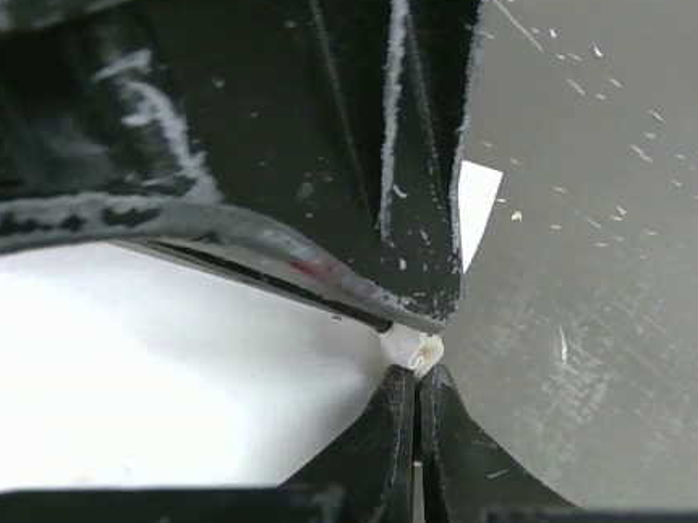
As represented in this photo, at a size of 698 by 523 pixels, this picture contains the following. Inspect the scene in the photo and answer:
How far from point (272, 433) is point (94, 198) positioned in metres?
0.106

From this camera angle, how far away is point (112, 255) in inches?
6.21

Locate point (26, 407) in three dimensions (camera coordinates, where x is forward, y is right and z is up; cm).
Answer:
(14.8, -7.2, -3.3)

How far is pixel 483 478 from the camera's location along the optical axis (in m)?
0.079

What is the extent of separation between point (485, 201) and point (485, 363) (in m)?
0.043

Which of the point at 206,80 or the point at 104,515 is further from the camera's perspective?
the point at 206,80

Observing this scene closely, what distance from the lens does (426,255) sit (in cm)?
11.2

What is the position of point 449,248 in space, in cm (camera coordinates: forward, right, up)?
(11.9, 1.9, 0.2)

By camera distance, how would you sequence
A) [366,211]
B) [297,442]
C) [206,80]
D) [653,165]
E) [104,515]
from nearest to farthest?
[104,515], [206,80], [366,211], [297,442], [653,165]

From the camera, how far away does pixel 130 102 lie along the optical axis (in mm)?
53

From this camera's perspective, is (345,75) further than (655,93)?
No

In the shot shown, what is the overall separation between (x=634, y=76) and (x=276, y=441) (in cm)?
14.0

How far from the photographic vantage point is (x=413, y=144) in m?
0.104

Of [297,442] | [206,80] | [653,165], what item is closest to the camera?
[206,80]

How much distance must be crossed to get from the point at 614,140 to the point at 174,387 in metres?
0.132

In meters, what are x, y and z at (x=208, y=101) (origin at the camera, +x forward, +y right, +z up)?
(0.068, -0.014, 0.016)

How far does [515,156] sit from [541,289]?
3.7 centimetres

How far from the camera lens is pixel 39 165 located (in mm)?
50

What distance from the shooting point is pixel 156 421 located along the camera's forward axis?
14.7 centimetres

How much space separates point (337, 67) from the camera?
8.5cm

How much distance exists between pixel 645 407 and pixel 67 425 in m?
0.139

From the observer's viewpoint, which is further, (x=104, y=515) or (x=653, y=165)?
(x=653, y=165)

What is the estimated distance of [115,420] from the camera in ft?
0.484
